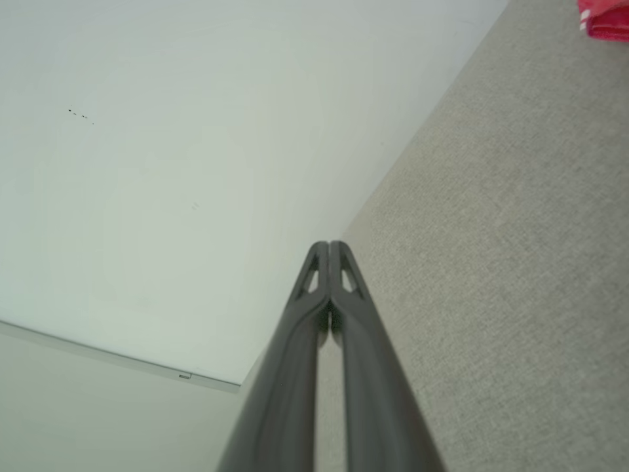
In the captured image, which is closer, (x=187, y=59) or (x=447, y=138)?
(x=447, y=138)

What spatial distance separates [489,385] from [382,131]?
51.4 centimetres

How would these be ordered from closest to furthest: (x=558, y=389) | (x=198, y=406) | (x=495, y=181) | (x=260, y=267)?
(x=558, y=389) → (x=495, y=181) → (x=260, y=267) → (x=198, y=406)

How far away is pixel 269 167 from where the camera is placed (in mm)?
649

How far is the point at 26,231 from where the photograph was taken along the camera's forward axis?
73.5cm

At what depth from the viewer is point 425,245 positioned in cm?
27.0

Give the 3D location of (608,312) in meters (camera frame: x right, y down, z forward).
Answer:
(0.131, 0.034, 0.134)

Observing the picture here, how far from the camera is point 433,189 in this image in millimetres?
296

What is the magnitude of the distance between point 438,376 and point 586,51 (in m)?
0.24

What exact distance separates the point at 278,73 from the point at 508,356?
544 millimetres

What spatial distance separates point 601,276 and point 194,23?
61.5cm

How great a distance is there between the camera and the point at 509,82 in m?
0.26

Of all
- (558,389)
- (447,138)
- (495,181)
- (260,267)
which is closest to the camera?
(558,389)

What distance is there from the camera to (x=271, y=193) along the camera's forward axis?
68.0cm

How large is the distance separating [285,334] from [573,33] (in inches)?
11.37

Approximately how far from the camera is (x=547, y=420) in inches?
5.54

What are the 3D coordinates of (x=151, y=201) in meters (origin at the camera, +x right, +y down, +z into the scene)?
(-0.352, -0.075, 0.698)

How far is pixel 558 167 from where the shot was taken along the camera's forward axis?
18.2 centimetres

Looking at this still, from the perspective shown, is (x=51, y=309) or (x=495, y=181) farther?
(x=51, y=309)

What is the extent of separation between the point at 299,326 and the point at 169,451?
1.14 meters

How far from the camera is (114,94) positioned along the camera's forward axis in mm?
574

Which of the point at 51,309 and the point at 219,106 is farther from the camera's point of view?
the point at 51,309

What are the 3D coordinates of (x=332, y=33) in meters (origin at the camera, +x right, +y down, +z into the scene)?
(0.030, -0.333, 0.516)
